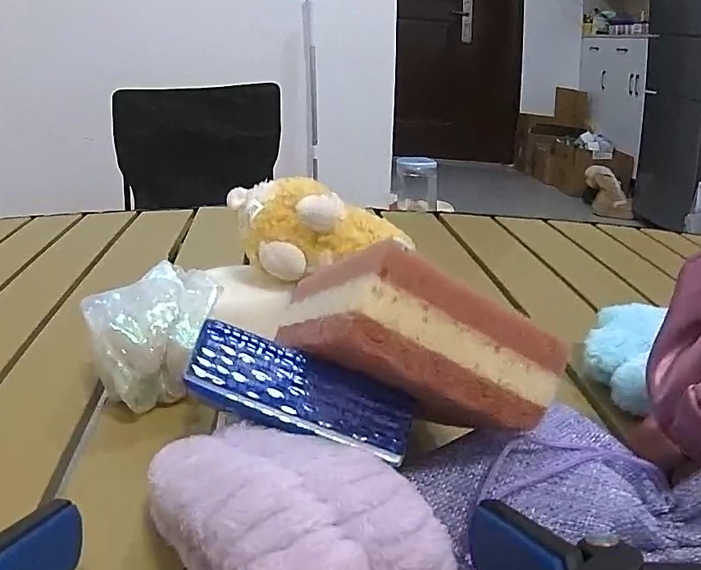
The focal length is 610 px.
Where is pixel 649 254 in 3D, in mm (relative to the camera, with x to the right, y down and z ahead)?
(291, -36, 546)

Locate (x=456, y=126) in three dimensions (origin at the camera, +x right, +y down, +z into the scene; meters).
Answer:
(0.728, -1.078, 4.038)

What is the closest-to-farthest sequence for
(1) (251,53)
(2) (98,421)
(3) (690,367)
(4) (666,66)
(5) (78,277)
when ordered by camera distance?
(3) (690,367)
(2) (98,421)
(5) (78,277)
(1) (251,53)
(4) (666,66)

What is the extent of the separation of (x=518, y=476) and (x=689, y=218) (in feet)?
8.313

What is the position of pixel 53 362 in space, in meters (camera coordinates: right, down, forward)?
(-0.155, 0.039, 0.293)

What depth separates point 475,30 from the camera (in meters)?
3.830

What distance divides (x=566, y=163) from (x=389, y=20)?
2165mm

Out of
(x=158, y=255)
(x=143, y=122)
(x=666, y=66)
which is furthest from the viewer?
(x=666, y=66)

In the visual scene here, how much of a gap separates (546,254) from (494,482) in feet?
1.197

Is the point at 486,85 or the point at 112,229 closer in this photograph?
the point at 112,229

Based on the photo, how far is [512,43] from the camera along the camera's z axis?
3.870m

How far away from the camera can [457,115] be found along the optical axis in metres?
4.015

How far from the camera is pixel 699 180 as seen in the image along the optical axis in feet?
7.833

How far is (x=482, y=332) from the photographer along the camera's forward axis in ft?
0.557

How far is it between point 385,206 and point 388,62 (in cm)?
42.7

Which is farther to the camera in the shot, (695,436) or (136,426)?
(136,426)

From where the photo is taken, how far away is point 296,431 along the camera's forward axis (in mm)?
175

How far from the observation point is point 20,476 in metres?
0.205

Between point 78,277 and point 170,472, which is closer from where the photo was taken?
point 170,472

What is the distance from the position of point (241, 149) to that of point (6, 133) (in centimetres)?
91.8

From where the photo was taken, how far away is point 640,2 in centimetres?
328.9

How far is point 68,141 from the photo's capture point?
5.498 feet

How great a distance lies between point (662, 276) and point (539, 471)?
0.381 m
